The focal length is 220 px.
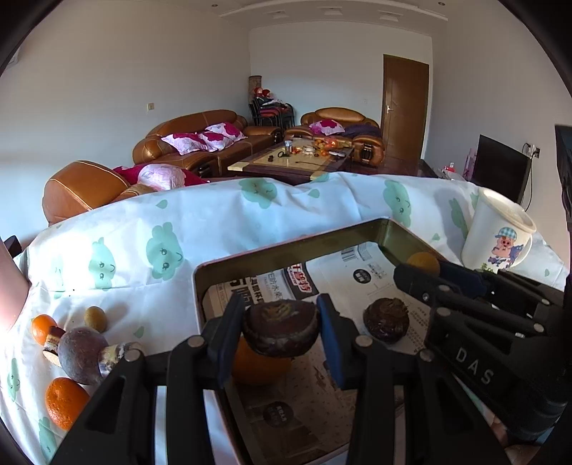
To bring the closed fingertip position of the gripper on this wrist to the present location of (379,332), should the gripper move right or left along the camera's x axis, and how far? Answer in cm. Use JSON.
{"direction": "right", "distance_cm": 7.4}

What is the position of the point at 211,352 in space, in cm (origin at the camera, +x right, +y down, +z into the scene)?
(-2.5, 4.0, 7.2)

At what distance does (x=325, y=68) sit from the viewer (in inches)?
119.25

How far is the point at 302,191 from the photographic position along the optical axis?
0.238 m

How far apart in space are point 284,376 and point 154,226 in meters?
0.193

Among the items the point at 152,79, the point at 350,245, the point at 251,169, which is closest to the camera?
the point at 350,245

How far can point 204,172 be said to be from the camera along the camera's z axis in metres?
1.914

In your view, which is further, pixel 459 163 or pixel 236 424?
pixel 459 163

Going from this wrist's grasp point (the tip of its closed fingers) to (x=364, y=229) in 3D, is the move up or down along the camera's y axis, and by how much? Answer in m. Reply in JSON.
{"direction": "up", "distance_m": 0.051}

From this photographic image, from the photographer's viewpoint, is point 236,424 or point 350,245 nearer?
point 236,424

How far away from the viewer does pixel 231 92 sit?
3188 millimetres

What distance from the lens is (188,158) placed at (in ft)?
5.904

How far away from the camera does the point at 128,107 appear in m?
1.648

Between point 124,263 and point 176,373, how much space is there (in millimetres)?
208

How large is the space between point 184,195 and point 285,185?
0.377 feet

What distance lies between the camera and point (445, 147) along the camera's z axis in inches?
94.16

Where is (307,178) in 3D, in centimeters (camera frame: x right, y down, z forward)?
(18.3, -42.6, 136.1)

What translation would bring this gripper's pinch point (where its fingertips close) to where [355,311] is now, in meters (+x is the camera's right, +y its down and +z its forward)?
(0.065, 0.023, 0.044)

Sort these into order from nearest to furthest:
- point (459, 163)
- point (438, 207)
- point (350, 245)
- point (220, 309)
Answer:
point (220, 309) → point (350, 245) → point (438, 207) → point (459, 163)

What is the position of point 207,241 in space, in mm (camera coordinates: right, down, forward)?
(-73, -4, 216)

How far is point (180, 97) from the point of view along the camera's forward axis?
7.492ft

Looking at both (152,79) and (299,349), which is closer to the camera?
(299,349)

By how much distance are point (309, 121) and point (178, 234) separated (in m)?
3.879

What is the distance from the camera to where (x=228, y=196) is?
0.223 meters

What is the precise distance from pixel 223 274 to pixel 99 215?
196mm

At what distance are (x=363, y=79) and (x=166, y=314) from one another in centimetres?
445.1

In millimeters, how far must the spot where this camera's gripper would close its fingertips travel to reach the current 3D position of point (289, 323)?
32
